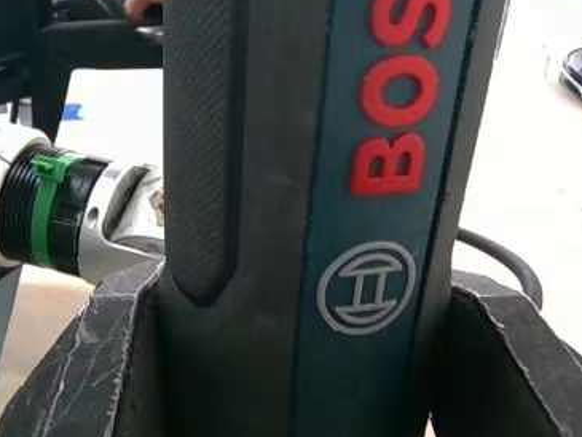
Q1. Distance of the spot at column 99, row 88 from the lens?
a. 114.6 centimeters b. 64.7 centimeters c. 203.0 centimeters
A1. b. 64.7 centimeters

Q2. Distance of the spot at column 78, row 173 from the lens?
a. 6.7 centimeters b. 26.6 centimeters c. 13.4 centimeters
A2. b. 26.6 centimeters

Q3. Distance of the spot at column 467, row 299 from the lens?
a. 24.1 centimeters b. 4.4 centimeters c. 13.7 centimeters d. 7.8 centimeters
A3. d. 7.8 centimeters

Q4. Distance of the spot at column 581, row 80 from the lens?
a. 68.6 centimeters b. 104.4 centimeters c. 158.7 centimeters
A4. a. 68.6 centimeters

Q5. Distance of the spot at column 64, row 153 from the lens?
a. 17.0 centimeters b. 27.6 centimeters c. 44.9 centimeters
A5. b. 27.6 centimeters

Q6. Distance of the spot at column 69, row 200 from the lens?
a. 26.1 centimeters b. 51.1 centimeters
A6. a. 26.1 centimeters

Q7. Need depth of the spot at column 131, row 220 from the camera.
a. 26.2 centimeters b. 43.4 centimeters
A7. a. 26.2 centimeters

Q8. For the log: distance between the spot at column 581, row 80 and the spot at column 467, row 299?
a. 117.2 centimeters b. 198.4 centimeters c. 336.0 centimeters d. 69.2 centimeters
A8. d. 69.2 centimeters

